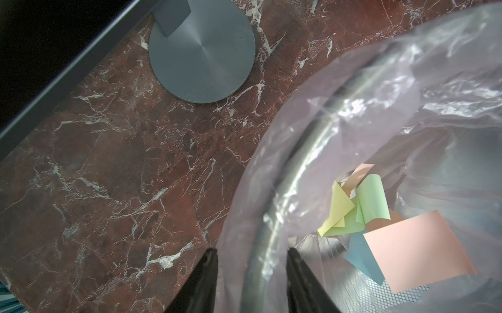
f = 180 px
Query: For this image, determine the depth of the pink sticky note at 419,253. Tell me briefly.
Result: 17.0 cm from the camera.
Query: distance from fingertips to the green note at 370,192? Tell me briefly.
Result: roughly 19.3 cm
Query: How far across, left or right, is the pink sticky note at 419,253 from the jaws? Tell me briefly.
Result: Approximately 16.4 cm right.
